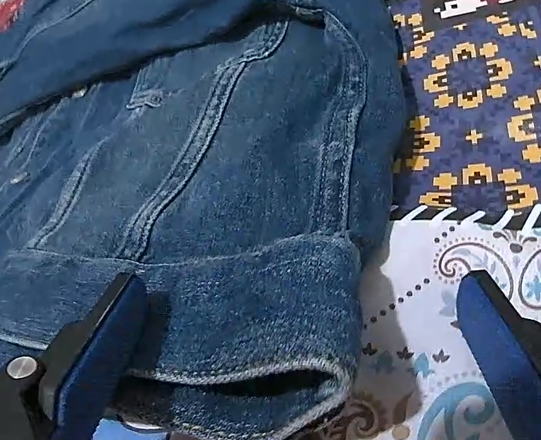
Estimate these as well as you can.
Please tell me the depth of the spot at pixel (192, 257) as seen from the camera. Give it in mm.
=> Its depth is about 136 millimeters.
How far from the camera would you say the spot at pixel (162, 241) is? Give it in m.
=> Its depth is about 0.145 meters.
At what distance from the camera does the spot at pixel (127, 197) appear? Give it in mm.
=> The camera is 179 millimeters from the spot at pixel (127, 197).
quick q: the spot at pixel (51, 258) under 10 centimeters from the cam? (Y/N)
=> N
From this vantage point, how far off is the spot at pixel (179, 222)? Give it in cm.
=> Estimated at 14.9 centimeters.
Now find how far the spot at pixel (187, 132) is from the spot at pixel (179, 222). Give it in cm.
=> Estimated: 7.4 centimeters.
